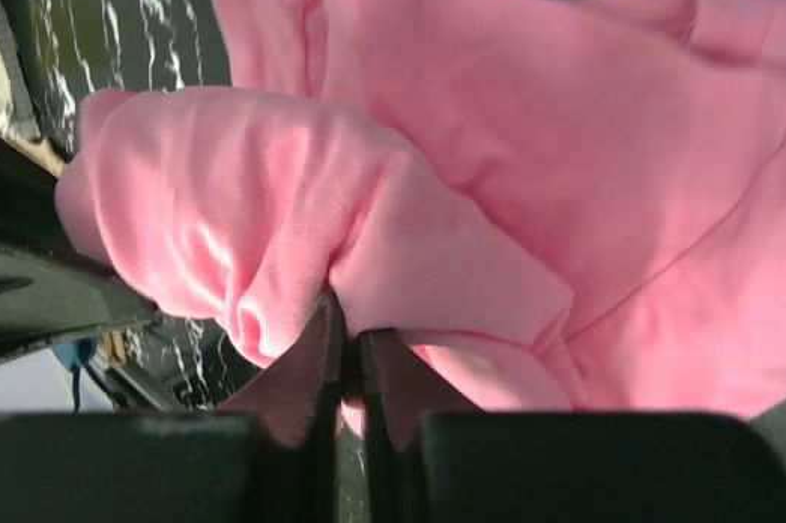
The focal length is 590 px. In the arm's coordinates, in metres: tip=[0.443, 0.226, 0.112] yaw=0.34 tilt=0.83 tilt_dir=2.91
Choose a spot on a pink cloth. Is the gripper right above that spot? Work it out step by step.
Pink cloth: at (505, 152)
Going straight down, the gripper lands at: (510, 210)
Offset right in the picture ≈ -0.005 m
Offset up in the picture ≈ 0.018 m
Picture right, in the arm's axes = (cos(yaw), sin(yaw)) = (cos(0.34), sin(0.34)) = (0.943, 0.333)
Picture up, in the arm's axes = (-sin(yaw), cos(yaw)) = (-0.333, 0.943)
Move = offset right × picture right + offset up × picture up = -0.005 × (0.943, 0.333) + 0.018 × (-0.333, 0.943) = (-0.011, 0.015) m
Target = tip + move = (0.443, 0.226) + (-0.011, 0.015) = (0.432, 0.241) m
Distance to move = √((-0.011)² + 0.015²) = 0.019 m
Lined up (within 0.02 m)? 0.019 < 0.02, so yes
